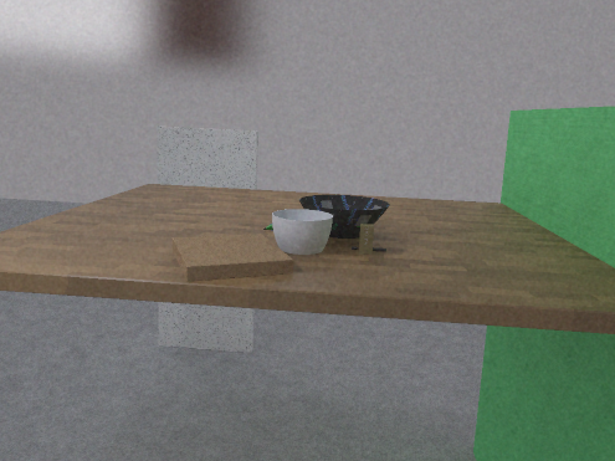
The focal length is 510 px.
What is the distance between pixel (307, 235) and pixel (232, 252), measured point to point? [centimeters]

13

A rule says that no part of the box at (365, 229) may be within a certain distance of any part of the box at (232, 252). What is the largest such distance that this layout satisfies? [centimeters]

15

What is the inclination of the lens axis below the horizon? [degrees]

13

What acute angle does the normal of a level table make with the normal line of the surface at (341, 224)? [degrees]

52

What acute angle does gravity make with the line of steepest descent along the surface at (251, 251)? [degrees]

90

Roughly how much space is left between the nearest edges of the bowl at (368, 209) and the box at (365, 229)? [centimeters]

5

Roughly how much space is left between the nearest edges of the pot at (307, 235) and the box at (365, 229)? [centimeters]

5

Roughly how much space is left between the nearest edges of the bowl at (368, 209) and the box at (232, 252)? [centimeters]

11

